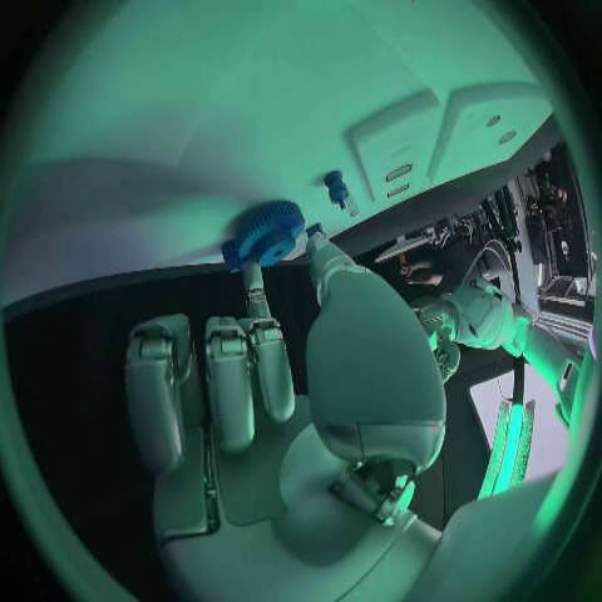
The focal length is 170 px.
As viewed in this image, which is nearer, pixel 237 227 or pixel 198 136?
pixel 198 136

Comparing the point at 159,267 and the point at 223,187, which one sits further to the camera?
the point at 159,267

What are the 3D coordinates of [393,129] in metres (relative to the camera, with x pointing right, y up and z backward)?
(0.050, 0.072, -0.062)

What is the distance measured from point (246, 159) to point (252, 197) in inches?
1.23

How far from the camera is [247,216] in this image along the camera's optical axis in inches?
4.68

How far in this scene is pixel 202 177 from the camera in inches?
2.63

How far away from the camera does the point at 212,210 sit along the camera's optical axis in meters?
0.09

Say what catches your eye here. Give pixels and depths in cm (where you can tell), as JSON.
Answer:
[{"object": "board", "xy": [190, 126]}, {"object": "gear", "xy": [267, 231], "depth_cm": 12.2}]

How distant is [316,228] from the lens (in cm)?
18.1

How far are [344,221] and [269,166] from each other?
14.9 centimetres

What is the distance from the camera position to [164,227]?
8.3cm

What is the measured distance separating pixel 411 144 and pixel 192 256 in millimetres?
187

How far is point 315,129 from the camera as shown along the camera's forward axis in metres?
0.07

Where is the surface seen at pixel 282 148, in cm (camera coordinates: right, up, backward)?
(-0.7, 6.1, -7.1)

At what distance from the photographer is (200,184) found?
0.231 feet

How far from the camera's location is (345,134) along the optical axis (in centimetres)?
7.1

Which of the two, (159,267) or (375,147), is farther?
(159,267)

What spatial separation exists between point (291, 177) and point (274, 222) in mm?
30
